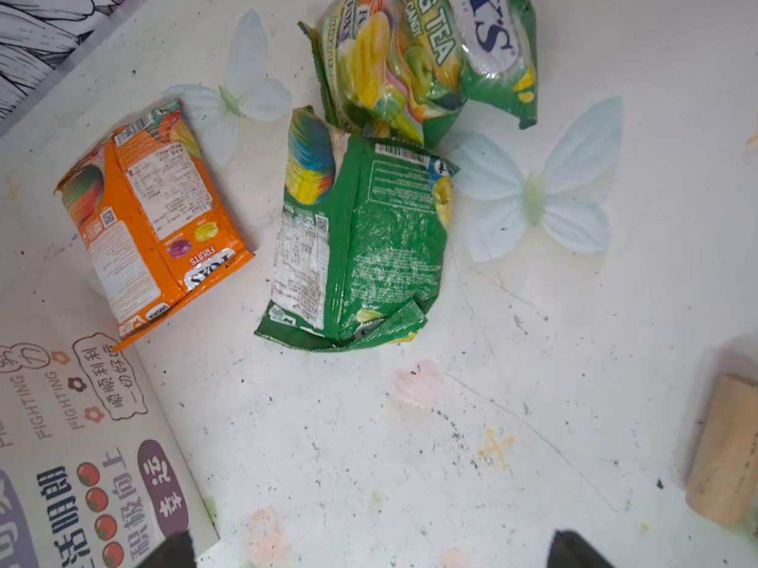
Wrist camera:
Claim one: the wooden mallet sits left of the orange snack packet near (140, 201). Claim two: the wooden mallet sits right of the orange snack packet near (140, 201). Which claim is false, the second claim or the first claim?
The first claim.
Sweeping your eyes right to left across the picture, which one do you see second, the orange snack packet near (140, 201) or the green packet near (368, 193)?
The orange snack packet.
If the green packet near (368, 193) and the wooden mallet traded places, would the green packet near (368, 193) end up to the right or left of the wooden mallet?
Right.
